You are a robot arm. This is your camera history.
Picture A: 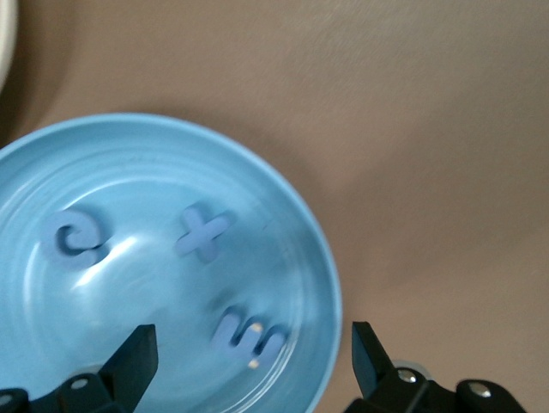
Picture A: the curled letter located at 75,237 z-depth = 17.0 cm
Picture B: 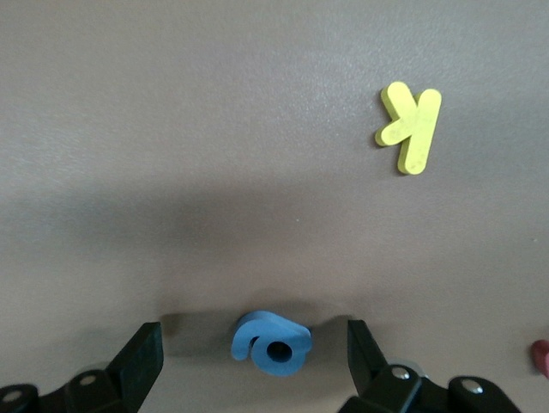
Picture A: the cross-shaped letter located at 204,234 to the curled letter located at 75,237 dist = 6.6 cm
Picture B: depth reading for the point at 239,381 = 15.7 cm
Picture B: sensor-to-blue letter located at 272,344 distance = 15.1 cm
